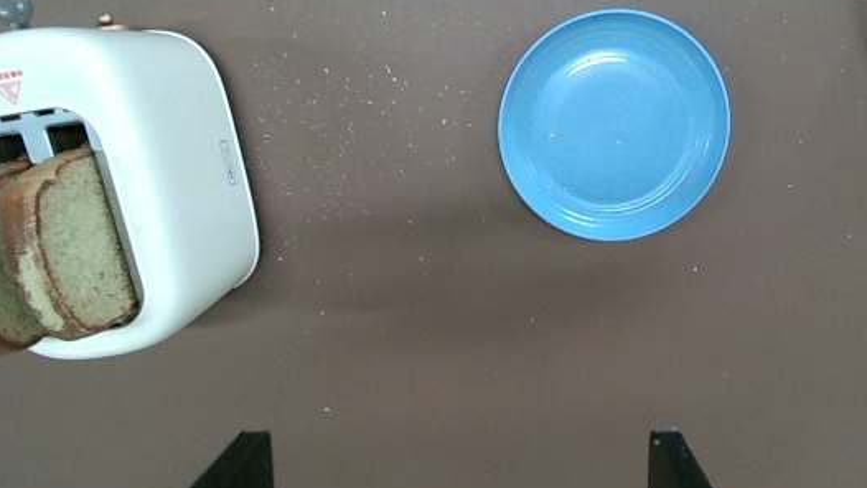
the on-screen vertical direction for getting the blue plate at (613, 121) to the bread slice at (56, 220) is down
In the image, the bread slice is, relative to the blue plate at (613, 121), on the left.
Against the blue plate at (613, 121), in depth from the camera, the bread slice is closer.
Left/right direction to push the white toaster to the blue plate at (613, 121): right.
